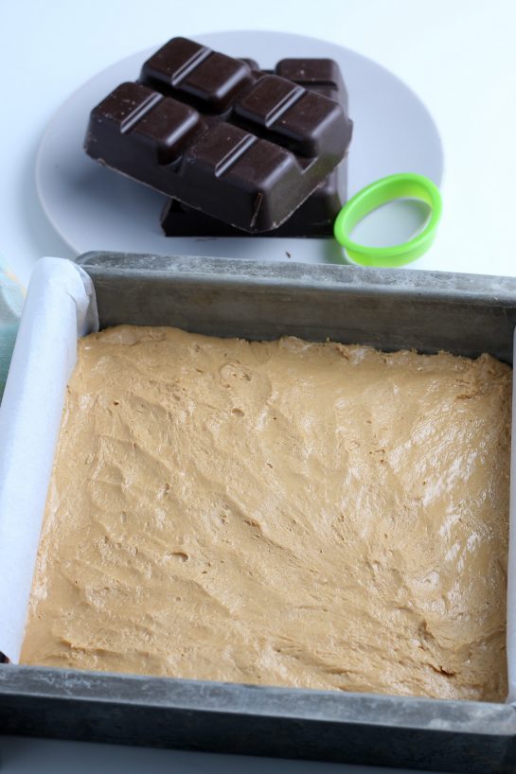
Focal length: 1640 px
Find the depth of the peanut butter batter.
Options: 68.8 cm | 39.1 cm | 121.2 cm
68.8 cm
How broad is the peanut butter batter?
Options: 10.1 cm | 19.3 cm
19.3 cm
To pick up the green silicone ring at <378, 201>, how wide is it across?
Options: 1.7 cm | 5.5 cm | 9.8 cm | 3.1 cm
5.5 cm
